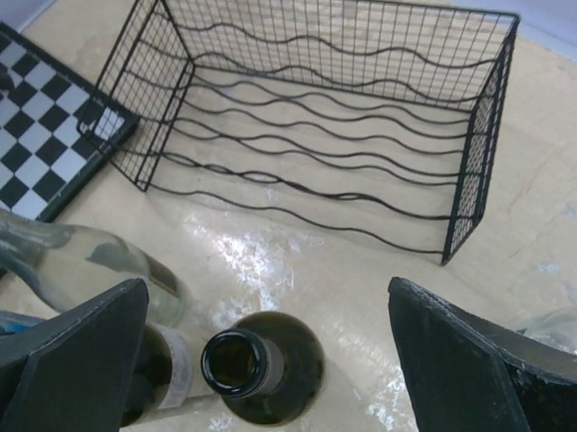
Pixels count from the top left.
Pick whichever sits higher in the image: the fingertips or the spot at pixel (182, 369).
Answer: the fingertips
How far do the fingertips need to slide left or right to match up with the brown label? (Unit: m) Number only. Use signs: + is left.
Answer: 0.101
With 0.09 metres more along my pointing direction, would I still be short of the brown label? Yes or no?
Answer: yes
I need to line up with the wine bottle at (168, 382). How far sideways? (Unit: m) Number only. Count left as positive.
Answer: 0.065
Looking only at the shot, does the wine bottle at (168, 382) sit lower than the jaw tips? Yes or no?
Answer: yes
